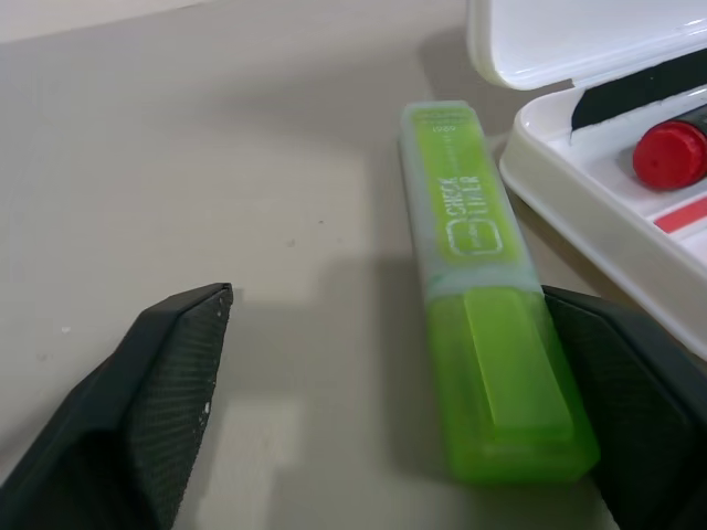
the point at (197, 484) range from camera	82 millimeters
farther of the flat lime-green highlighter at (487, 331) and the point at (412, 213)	The point at (412, 213)
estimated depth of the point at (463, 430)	75 millimeters
